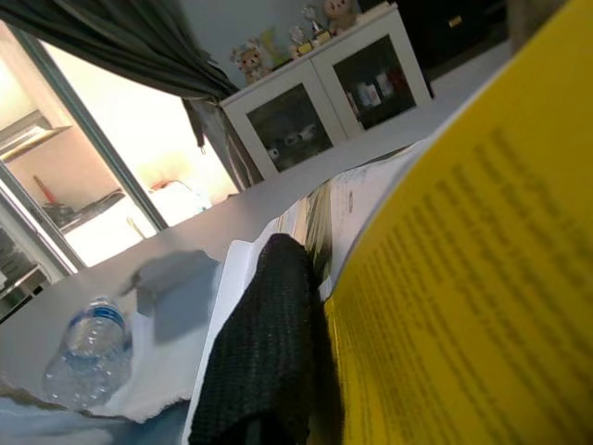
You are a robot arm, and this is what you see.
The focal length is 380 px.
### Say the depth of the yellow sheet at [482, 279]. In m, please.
About 0.055 meters

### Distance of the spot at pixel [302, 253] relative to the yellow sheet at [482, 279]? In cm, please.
About 4.2 centimeters

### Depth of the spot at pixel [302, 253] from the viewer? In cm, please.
About 8.8 centimeters

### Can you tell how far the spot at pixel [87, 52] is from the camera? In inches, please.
About 50.5 inches

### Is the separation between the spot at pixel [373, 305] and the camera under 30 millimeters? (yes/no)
No

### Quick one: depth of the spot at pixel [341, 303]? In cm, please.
About 7.2 centimeters

